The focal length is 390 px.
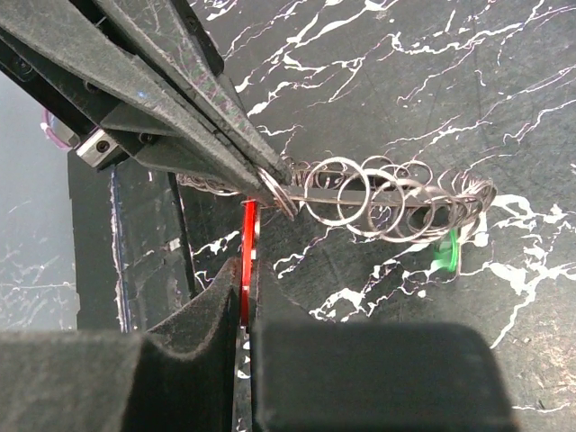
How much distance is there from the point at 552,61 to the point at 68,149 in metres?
0.440

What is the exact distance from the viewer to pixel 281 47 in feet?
1.085

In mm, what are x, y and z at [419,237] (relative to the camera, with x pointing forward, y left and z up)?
(228, -75, -12)

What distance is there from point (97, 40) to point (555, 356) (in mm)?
231

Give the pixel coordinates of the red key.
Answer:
(247,236)

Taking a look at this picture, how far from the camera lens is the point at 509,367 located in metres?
0.194

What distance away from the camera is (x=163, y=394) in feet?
0.141

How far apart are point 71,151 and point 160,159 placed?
320mm

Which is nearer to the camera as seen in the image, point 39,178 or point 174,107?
point 174,107

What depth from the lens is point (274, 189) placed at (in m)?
0.127

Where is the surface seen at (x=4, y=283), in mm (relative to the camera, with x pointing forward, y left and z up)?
(396, 302, -72)

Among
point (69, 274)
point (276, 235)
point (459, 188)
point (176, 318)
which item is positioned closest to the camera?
point (176, 318)

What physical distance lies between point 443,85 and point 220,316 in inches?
9.12

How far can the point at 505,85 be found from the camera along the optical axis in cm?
24.0

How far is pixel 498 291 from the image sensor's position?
0.207m

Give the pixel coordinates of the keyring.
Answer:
[384, 201]

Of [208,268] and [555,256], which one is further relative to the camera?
[208,268]

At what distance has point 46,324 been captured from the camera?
0.347 metres

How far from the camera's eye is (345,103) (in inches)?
11.20
